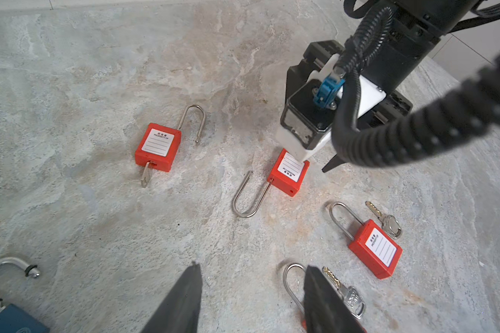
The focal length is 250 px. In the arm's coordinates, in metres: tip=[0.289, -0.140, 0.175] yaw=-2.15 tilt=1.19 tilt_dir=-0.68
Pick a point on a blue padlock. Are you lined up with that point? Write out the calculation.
Blue padlock: at (7, 324)
Where the gripper would land if it went straight down: (203, 329)
Error right in the picture ≈ -0.143 m
Error up in the picture ≈ 0.001 m
Picture right, in the arm's axes = (cos(yaw), sin(yaw)) = (cos(-2.15), sin(-2.15)) = (-0.547, -0.837)
Picture up, in the arm's axes = (-sin(yaw), cos(yaw)) = (0.837, -0.547)
Move = error right × picture right + error up × picture up = -0.143 × (-0.547, -0.837) + 0.001 × (0.837, -0.547) = (0.079, 0.119) m
Target = tip + move = (0.289, -0.140) + (0.079, 0.119) = (0.368, -0.021) m
Distance to move = √(0.079² + 0.119²) = 0.143 m
Lined up (within 0.02 m)? 0.143 ≥ 0.02, so no
